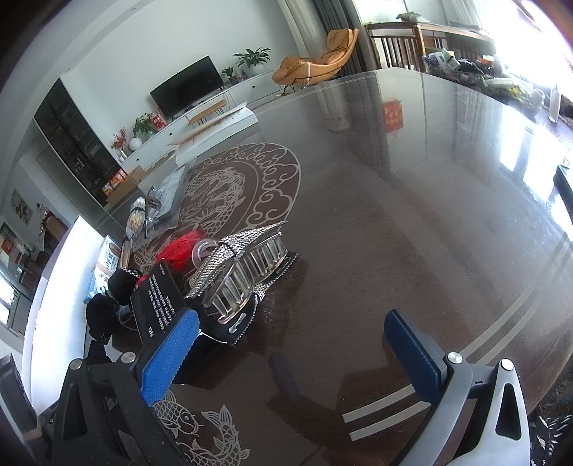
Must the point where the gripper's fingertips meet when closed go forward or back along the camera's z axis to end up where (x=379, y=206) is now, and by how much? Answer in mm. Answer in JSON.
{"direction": "forward", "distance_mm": 46}

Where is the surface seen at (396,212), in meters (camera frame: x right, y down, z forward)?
(0.088, -0.028, 0.166)

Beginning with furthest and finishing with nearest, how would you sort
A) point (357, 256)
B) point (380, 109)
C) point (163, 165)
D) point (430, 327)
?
point (163, 165) → point (380, 109) → point (357, 256) → point (430, 327)

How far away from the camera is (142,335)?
0.135 metres

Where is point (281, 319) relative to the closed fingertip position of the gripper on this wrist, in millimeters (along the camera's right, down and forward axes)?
(-7, 14, 19)

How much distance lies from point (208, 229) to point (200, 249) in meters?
0.091

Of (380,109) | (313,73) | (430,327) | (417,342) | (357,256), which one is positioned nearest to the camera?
(417,342)

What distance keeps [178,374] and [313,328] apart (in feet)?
0.336

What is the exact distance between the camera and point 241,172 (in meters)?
0.294

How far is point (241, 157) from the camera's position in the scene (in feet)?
1.073

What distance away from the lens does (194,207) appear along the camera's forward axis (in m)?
0.286

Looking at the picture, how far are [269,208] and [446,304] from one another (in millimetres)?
181

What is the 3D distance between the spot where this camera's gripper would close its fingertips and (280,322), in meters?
0.025

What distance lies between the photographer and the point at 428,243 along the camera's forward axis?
0.141 metres

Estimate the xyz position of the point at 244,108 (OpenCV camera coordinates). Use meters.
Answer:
(-0.115, -0.344, 0.464)

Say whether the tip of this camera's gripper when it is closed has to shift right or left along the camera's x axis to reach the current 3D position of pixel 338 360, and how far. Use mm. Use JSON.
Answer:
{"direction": "right", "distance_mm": 28}

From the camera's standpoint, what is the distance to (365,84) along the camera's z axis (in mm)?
388

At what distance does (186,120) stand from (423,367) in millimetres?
2968

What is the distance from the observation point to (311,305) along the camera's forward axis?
0.481 ft

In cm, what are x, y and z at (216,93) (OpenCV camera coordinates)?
(-93.2, -191.9, 216.5)

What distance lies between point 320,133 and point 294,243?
0.638 feet

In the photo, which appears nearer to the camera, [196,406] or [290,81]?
[196,406]

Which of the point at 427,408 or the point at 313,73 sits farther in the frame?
the point at 313,73

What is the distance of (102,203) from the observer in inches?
96.16

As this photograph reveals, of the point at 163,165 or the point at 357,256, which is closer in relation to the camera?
the point at 357,256

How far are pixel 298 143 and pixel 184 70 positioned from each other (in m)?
2.826

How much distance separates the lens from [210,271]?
0.118 m
